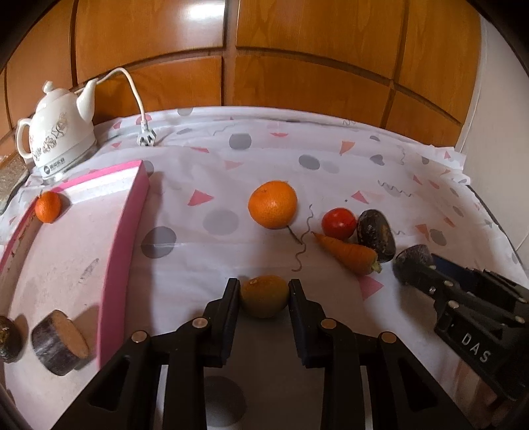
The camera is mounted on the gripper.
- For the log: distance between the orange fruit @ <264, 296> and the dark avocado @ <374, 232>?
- Around 10.2 centimetres, point to point.
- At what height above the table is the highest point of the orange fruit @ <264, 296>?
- It reaches 2.2 centimetres.
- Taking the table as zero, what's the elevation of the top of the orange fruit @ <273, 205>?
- It reaches 3.0 centimetres.
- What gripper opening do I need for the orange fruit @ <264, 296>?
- It measures about 2.6 centimetres.
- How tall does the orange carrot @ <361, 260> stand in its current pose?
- Its top is 1.8 centimetres up.
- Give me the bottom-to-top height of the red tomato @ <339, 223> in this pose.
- I'd say 2.1 centimetres.
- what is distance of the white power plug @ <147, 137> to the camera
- Around 25.9 centimetres.
